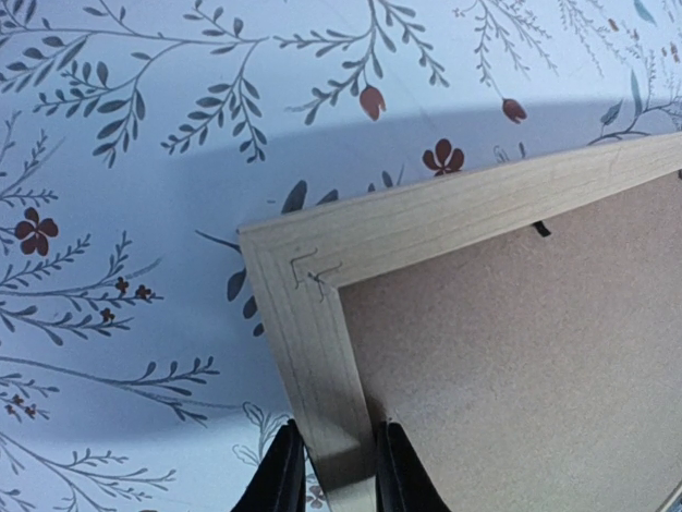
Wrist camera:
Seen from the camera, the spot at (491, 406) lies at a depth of 11.2 centimetres.
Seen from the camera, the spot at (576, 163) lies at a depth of 10.3 centimetres.
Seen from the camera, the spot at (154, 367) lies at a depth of 9.6 centimetres.
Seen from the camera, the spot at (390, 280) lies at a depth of 9.7 centimetres.
